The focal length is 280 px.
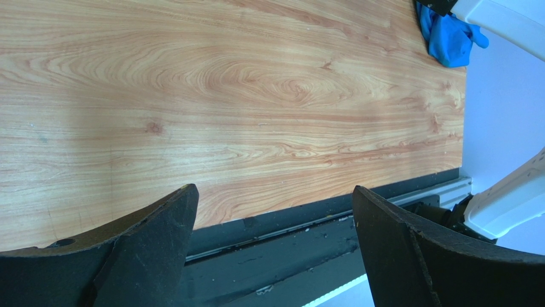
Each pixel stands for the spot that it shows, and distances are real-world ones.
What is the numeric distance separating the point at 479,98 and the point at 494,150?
0.463 ft

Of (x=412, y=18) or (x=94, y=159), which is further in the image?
(x=412, y=18)

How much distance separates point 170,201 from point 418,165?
0.599m

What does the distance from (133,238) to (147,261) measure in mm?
14

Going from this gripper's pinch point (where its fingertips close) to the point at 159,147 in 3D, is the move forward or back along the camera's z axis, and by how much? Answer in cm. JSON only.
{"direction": "forward", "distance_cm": 13.6}

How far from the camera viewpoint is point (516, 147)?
680mm

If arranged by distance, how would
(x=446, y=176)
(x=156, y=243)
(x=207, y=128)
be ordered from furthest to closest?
(x=446, y=176)
(x=207, y=128)
(x=156, y=243)

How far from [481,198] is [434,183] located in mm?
231

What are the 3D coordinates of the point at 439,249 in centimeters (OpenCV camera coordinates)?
(4.2, 2.4, 7.0)

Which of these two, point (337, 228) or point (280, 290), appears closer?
point (280, 290)

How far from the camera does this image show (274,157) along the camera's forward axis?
371 millimetres

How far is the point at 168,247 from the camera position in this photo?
0.354ft

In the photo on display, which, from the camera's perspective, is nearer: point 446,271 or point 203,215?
point 446,271

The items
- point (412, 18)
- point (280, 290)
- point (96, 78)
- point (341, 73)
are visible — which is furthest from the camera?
point (412, 18)

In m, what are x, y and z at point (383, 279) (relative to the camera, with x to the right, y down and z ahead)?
(0.041, 0.047, 0.105)

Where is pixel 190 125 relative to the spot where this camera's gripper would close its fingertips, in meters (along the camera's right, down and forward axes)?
(-0.093, -0.053, 0.154)

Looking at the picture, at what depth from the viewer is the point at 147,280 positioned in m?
0.091

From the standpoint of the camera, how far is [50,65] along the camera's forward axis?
0.229m

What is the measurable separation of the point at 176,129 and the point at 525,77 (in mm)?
800

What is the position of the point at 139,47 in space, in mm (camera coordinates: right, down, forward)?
(-134, -106, 267)

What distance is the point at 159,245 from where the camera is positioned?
9.9 cm

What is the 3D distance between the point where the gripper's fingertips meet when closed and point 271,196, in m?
0.227

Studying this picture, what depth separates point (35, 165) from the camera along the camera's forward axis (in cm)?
22.9

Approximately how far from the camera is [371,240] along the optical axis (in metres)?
0.118

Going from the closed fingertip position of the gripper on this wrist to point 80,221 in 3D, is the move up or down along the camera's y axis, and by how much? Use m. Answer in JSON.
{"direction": "down", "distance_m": 0.040}

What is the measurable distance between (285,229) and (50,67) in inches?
12.73

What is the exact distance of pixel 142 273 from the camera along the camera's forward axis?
0.087 meters
